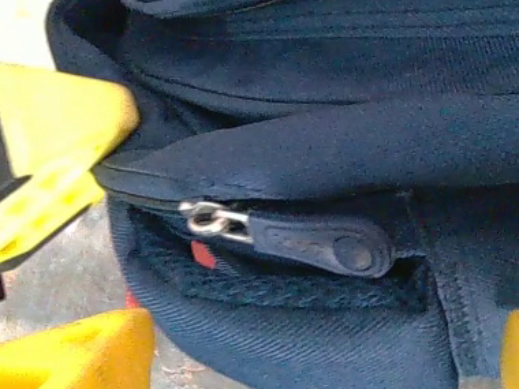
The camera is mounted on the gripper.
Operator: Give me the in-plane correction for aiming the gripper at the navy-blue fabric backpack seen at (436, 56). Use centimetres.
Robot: Right by 2.5 cm; up by 3.4 cm
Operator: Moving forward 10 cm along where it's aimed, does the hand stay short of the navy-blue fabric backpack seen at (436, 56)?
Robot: Nope
